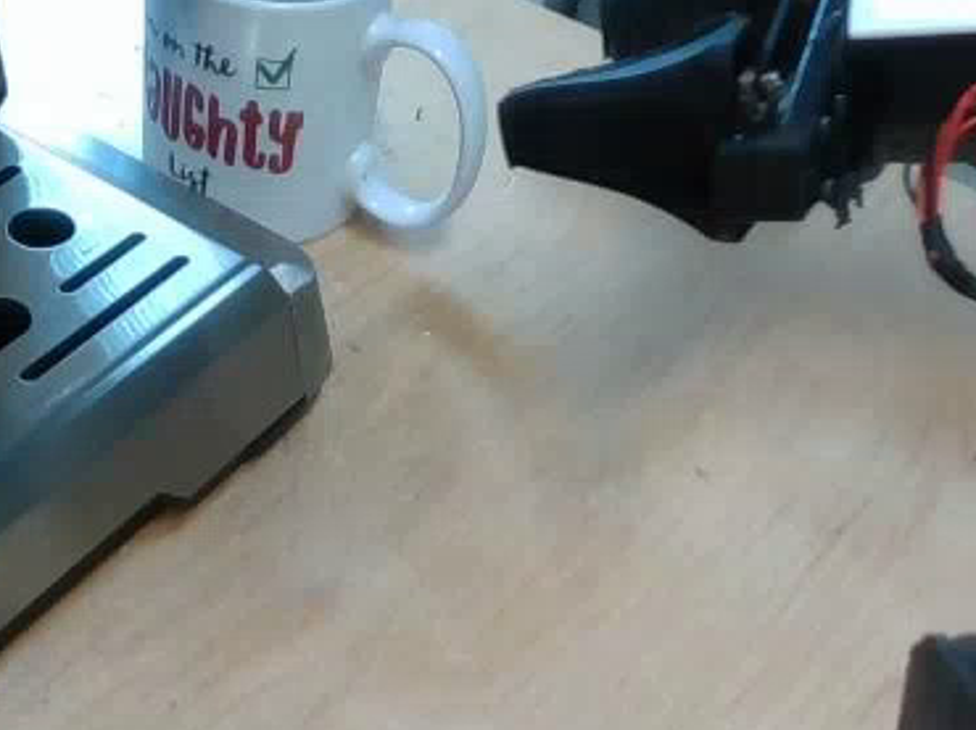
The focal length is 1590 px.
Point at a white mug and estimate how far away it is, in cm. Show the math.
Pixel: (273, 27)
Endpoints: (146, 61), (473, 61)
Span in the image = 473 - 146 = 327 px
Physical span ≈ 10.6 cm
Distance from the camera = focal length × physical span / span in the image = 1590 × 10.6 / 327 = 51.5 cm
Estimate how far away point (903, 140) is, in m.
0.41
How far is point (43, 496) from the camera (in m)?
0.39
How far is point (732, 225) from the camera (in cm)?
41.1
